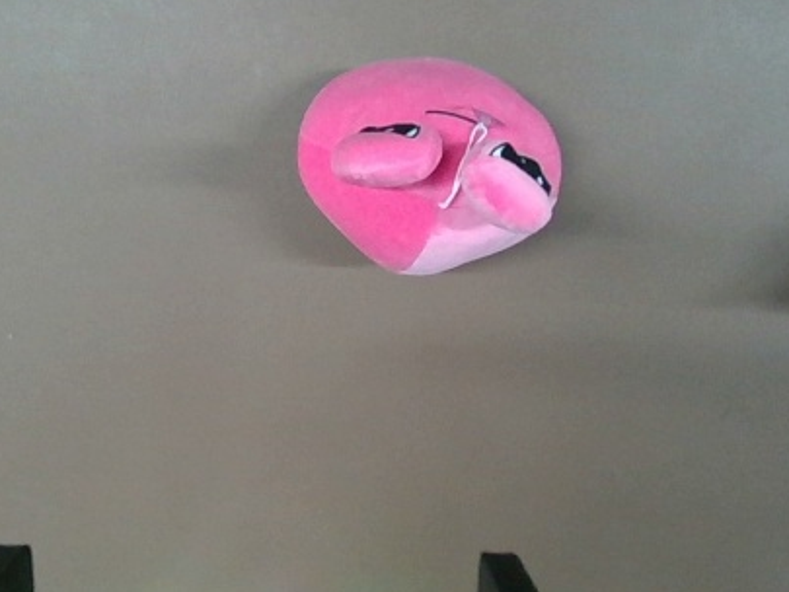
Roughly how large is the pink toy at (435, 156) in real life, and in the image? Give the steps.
Actual span ≈ 16.7 cm
Opposite edges: (313, 199), (545, 119)
Span in the image = sqrt((545 - 313)^2 + (199 - 119)^2) = 245 px
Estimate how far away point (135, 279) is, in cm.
65.1
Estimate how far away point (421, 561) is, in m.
0.699
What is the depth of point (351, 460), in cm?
67.9
